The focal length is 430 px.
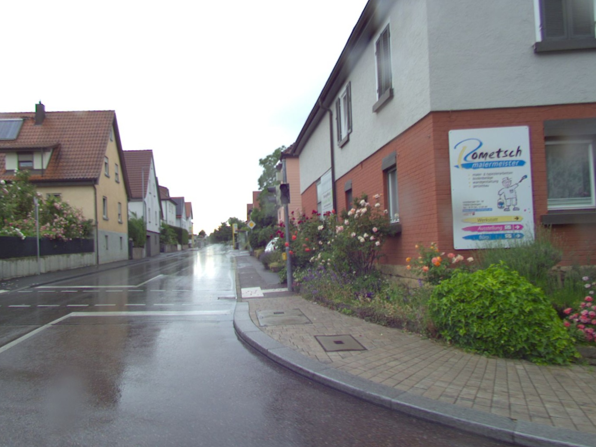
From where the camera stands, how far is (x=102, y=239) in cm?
2628

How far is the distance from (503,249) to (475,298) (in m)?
1.76

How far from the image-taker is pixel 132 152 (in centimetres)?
4266

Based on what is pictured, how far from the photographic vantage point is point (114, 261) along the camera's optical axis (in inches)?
1135

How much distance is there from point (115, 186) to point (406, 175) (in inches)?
1020

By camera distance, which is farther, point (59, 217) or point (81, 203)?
point (81, 203)

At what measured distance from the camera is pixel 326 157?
16240 millimetres

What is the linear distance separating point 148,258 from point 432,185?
125ft

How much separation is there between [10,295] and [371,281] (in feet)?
33.8

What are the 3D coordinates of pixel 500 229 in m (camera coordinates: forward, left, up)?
(7.61, -3.35, -0.11)

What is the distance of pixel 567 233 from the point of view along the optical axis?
7531mm

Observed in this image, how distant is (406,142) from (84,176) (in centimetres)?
2201

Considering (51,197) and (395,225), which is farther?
(51,197)

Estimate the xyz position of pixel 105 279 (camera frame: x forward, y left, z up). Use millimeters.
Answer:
(27065, 12687, -3592)

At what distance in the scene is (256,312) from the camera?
37061mm

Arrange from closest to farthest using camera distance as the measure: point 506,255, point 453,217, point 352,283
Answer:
point 506,255 → point 453,217 → point 352,283

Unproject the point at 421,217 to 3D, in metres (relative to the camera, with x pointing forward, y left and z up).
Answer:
(8.35, -2.28, 0.10)

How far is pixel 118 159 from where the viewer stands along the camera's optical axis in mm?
30930

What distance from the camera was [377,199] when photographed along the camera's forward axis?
1080 cm

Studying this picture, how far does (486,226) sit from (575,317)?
2.21 meters

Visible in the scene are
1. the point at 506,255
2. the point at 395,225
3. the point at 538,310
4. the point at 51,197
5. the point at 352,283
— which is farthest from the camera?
the point at 51,197

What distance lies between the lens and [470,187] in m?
7.63
